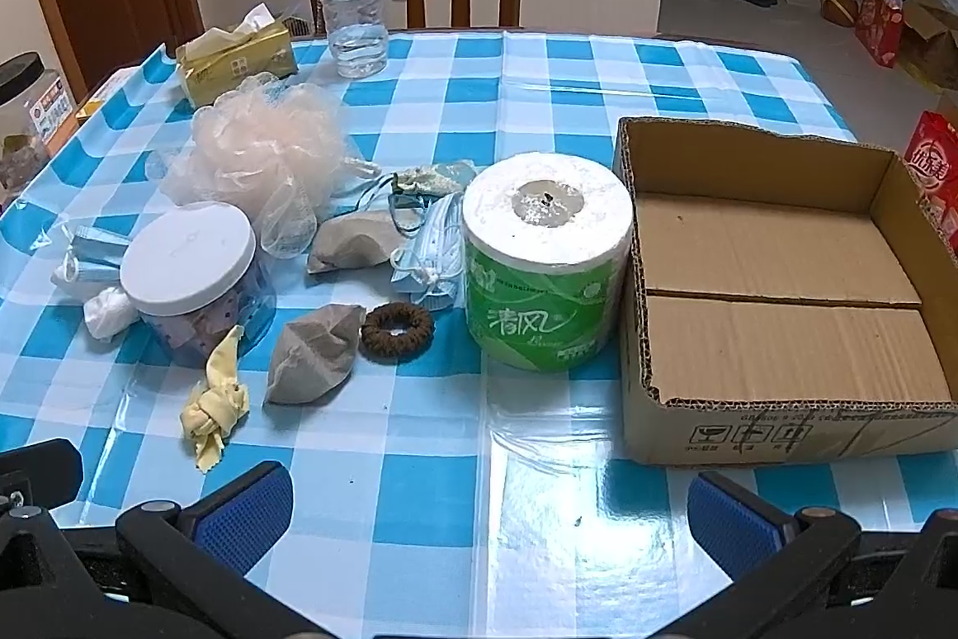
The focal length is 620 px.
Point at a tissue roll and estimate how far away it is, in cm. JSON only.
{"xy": [547, 223], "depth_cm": 33.6}
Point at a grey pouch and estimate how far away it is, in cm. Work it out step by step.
Location: (313, 357)
Edge pixels: (301, 403), (326, 306)
Span in the image = √((326 - 301)² + (403 - 306)²) = 100 px
Actual span ≈ 6.3 cm
Depth = focal length · actual span / span in the image = 620 · 6.3 / 100 = 39.1 cm
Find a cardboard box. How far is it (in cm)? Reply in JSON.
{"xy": [799, 316], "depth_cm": 40.1}
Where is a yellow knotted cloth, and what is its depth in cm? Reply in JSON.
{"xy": [217, 402], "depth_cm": 35.1}
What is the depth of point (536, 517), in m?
0.331
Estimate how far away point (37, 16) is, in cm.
112.9
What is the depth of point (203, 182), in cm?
40.2
